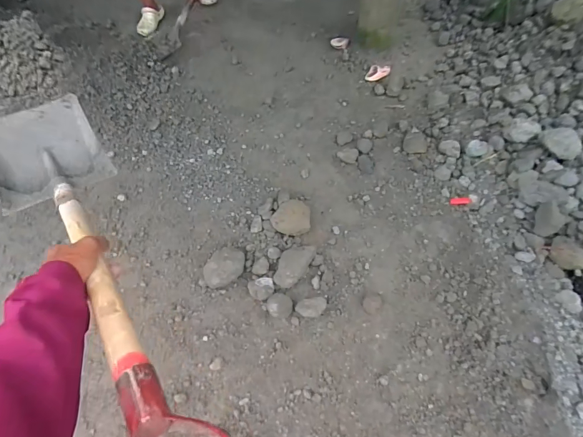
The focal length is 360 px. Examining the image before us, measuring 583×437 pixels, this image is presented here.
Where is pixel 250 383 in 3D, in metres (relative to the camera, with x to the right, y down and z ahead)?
(-0.133, 0.539, 1.185)

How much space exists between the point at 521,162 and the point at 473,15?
133.9 cm

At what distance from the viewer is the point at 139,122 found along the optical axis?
181.7 centimetres

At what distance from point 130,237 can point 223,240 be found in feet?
1.26

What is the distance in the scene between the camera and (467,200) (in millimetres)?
1446

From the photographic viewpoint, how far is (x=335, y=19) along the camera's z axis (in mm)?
2349

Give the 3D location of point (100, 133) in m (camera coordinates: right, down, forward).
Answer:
(-0.917, -0.406, 1.742)

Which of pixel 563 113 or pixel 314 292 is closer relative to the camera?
pixel 314 292

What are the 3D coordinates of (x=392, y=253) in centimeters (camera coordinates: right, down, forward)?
(40.3, 13.9, 145.3)

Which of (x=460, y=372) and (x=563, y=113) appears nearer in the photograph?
(x=460, y=372)

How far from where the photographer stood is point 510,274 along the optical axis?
1288 millimetres

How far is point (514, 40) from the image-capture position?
196.1 centimetres

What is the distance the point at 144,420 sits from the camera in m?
0.30

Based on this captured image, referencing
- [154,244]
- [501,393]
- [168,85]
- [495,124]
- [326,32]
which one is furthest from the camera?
[326,32]

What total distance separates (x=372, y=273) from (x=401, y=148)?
64.1 cm

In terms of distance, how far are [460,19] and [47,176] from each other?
2.50m

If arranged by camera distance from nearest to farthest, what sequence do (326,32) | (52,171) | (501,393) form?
(52,171), (501,393), (326,32)

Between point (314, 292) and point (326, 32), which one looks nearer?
point (314, 292)

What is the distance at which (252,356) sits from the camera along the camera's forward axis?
123.1cm

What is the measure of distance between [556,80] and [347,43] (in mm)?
1102

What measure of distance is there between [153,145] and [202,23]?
3.574 ft

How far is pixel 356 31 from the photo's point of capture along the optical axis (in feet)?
7.09

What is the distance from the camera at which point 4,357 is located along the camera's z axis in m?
0.31
